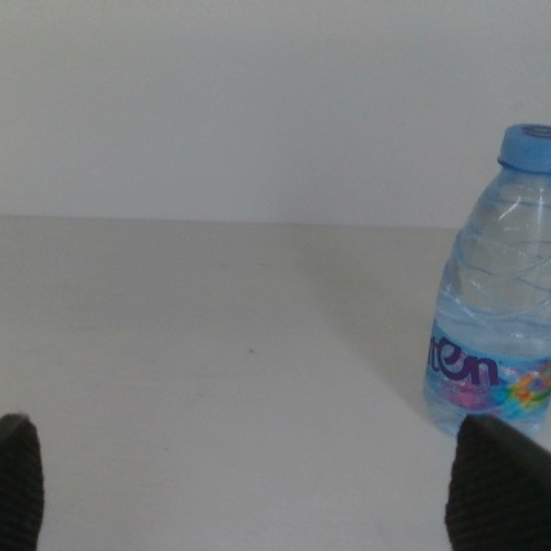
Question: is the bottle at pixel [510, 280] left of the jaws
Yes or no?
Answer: No.

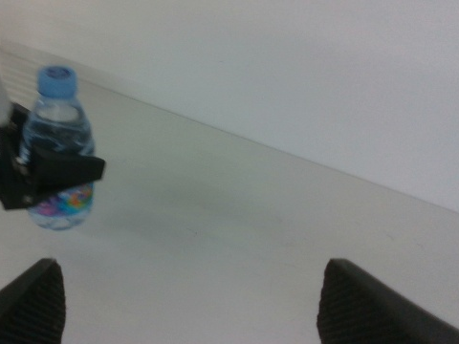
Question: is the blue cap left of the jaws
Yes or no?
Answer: Yes.

